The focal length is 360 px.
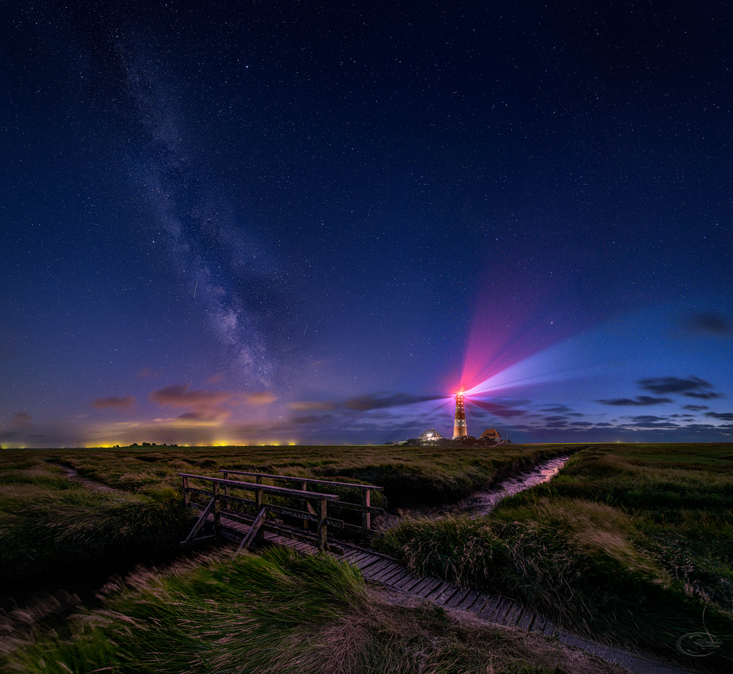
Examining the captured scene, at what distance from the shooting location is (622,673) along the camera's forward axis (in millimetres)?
4066

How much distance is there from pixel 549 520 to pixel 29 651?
904 cm

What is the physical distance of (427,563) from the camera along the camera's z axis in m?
7.23

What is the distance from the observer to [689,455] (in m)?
43.8

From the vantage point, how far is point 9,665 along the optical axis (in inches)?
145

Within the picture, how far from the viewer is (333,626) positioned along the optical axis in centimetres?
450

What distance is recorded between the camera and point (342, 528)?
942 centimetres

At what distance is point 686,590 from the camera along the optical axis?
5.60 m

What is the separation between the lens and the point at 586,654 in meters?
4.35

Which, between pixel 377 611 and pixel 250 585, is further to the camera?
pixel 250 585

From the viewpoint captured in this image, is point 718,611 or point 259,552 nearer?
point 718,611

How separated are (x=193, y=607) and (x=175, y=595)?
2.55ft

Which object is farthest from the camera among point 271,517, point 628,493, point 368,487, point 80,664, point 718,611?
point 628,493

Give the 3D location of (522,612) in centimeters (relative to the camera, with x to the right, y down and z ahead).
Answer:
(245, 432, 561)

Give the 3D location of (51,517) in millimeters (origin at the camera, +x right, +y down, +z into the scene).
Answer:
(-10847, 6196, 12297)

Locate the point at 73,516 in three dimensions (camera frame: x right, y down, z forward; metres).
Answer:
(-10.15, 6.21, 12.36)

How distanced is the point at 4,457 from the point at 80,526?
204ft

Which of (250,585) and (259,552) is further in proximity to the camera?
(259,552)

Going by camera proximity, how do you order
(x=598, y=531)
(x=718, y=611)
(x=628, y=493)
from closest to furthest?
1. (x=718, y=611)
2. (x=598, y=531)
3. (x=628, y=493)

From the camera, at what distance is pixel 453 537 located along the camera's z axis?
25.9ft

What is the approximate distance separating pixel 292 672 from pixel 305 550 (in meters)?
5.14

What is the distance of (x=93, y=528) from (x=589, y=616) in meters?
14.3

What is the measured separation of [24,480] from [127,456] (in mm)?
30689
